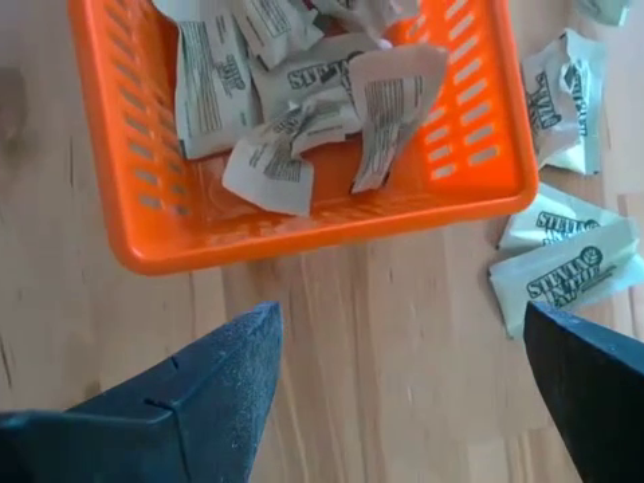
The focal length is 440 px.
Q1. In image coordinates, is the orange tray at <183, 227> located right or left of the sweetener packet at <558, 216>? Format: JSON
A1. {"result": "left"}

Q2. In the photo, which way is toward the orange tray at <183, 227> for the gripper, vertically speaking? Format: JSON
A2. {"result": "up"}

